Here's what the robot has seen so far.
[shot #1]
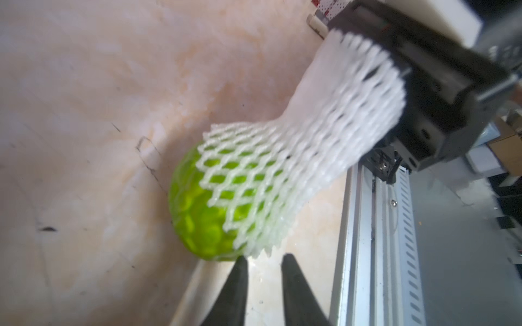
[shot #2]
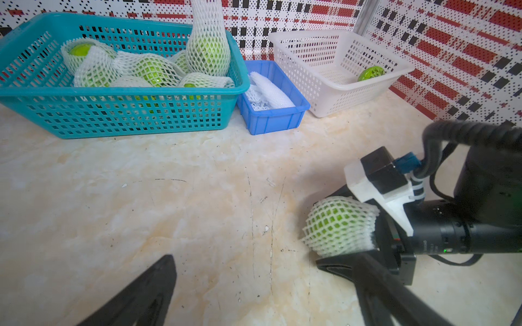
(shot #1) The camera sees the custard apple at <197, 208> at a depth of 90mm.
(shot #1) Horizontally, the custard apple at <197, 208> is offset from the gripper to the left.
